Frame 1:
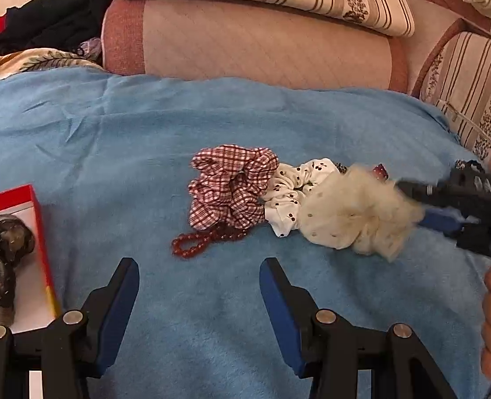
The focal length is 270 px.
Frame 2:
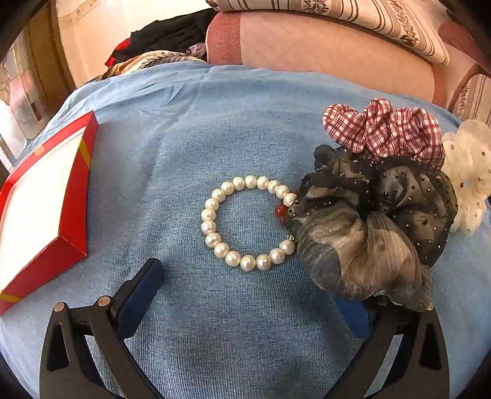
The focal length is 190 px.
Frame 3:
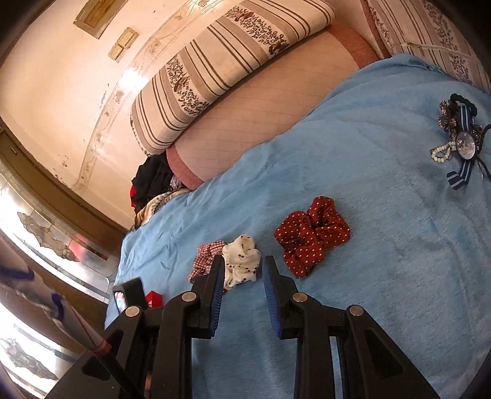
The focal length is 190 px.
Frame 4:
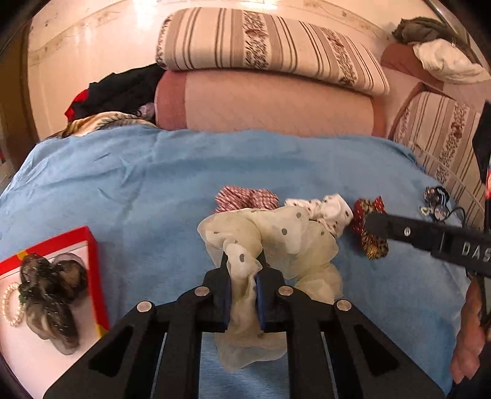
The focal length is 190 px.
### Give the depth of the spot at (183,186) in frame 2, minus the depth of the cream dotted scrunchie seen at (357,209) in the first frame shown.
-83 millimeters

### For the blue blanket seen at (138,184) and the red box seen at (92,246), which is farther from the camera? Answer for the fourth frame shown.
The blue blanket

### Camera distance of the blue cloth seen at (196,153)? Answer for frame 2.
162 millimeters

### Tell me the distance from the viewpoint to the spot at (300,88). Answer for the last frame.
459 millimeters

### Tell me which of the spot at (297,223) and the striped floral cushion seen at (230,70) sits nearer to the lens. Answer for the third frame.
The spot at (297,223)

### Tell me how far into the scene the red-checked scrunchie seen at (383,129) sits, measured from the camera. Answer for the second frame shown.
77 millimeters

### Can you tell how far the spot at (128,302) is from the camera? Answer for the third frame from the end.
63 millimeters

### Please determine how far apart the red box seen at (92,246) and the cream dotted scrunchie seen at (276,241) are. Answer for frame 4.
199 millimeters

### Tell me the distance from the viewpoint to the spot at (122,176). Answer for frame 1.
277 millimeters

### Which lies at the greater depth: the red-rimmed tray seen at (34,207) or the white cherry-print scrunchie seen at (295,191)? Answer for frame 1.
The white cherry-print scrunchie

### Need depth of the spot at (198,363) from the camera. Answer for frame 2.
71 millimeters

